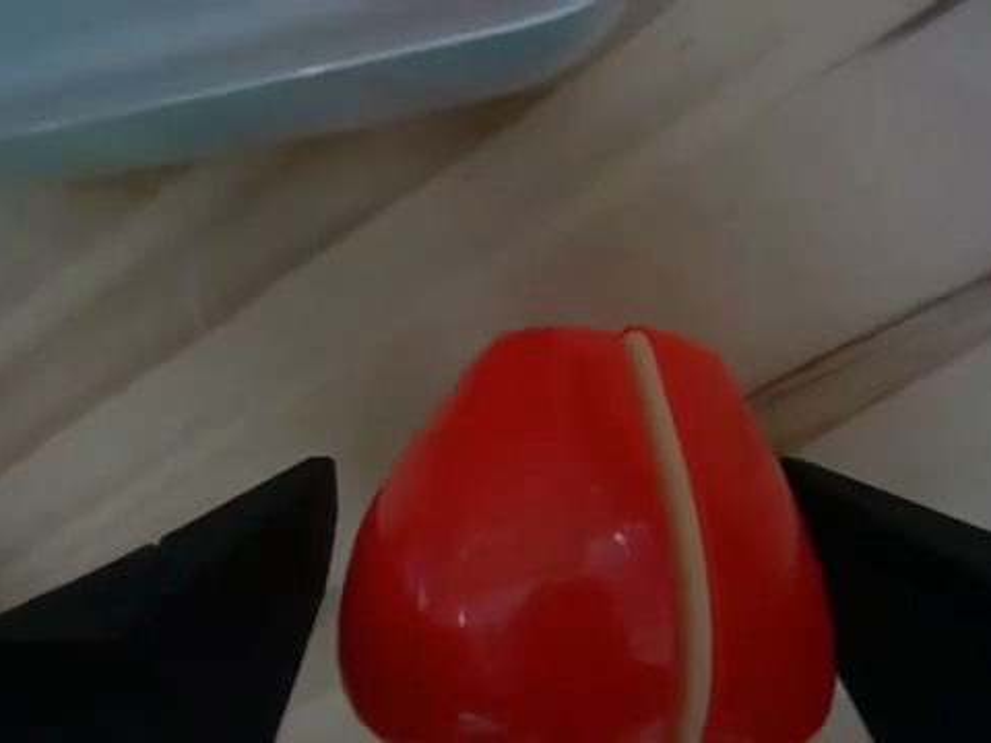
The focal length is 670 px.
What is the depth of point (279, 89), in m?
0.104
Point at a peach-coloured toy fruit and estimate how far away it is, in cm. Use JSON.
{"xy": [585, 605], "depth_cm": 7.2}
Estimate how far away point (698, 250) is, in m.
0.105
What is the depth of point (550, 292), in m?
0.109
